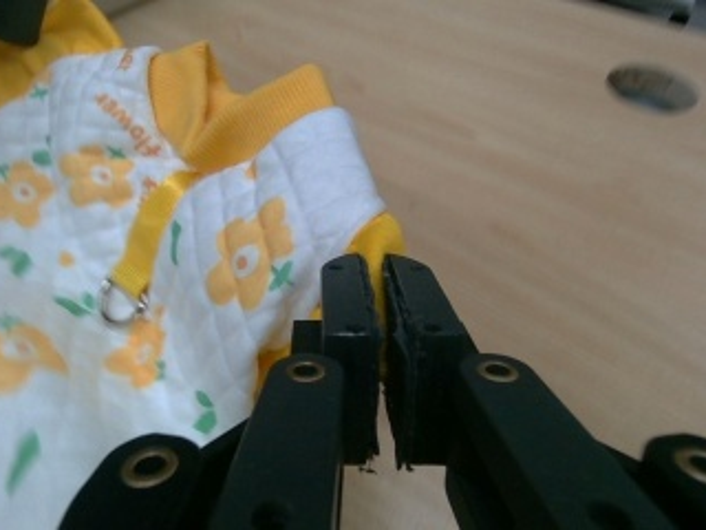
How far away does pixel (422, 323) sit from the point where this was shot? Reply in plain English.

Approximately 3.0 in.

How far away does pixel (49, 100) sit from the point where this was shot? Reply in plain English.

Approximately 7.6 in.

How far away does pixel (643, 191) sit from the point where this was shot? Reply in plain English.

Approximately 9.1 in.

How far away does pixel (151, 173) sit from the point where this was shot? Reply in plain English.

Approximately 7.0 in.

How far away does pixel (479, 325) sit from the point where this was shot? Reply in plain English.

Approximately 7.2 in.

